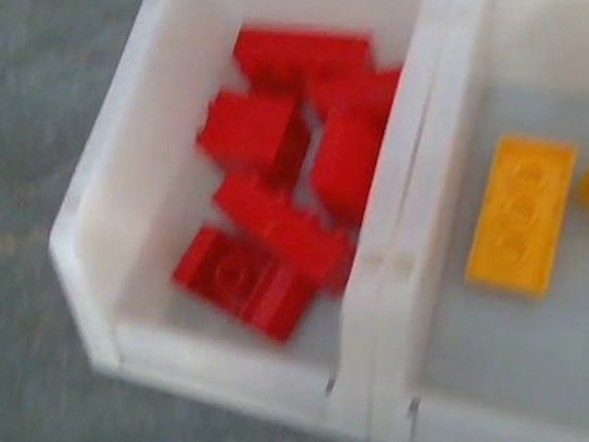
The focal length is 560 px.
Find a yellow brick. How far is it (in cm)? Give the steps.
Position in the image: (511, 254)
Endpoints: (504, 287), (539, 138)
Size in the image = sqrt((539 - 504)^2 + (287 - 138)^2) = 153 px
Real size: about 6.5 cm
Distance from the camera = focal length * real size / size in the image = 560 * 6.5 / 153 = 23.8 cm
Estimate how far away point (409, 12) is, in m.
0.23
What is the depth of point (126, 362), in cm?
22.7
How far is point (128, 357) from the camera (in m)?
0.23
